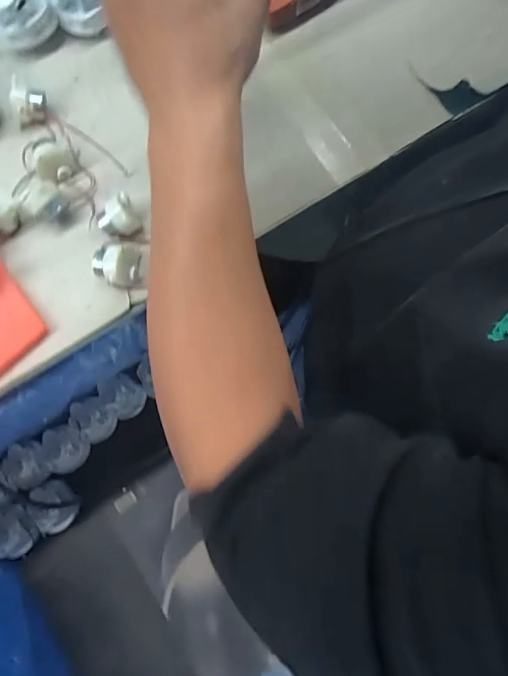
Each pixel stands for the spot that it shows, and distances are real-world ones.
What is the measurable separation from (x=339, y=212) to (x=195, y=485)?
0.252 metres

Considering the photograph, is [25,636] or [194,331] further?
[25,636]

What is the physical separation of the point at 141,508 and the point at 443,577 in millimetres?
611

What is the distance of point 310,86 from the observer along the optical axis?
37.0 cm

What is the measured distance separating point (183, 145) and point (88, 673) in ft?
2.439

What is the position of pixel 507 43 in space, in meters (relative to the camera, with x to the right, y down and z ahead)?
(0.245, -0.288, 0.380)

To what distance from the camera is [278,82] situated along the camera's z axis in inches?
14.20

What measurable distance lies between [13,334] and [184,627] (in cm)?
57.8

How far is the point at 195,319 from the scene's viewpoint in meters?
0.229

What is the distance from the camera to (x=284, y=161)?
0.362 m

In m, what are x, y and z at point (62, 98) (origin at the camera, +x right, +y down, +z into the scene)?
(-0.176, -0.221, 0.342)

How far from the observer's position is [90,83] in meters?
0.344

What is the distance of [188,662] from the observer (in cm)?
65.3

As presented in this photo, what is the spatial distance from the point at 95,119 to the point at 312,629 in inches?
15.46

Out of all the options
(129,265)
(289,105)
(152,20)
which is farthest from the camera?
(289,105)

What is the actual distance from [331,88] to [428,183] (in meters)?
0.147

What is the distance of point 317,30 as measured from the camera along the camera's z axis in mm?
368

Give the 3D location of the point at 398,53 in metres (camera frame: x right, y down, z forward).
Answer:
(0.139, -0.279, 0.376)

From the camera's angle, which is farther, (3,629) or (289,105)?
(3,629)

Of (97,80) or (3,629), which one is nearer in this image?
(97,80)

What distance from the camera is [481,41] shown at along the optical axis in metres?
0.381

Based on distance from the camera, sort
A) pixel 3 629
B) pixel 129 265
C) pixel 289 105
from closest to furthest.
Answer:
pixel 129 265 < pixel 289 105 < pixel 3 629

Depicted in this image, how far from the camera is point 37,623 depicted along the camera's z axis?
1.985 feet
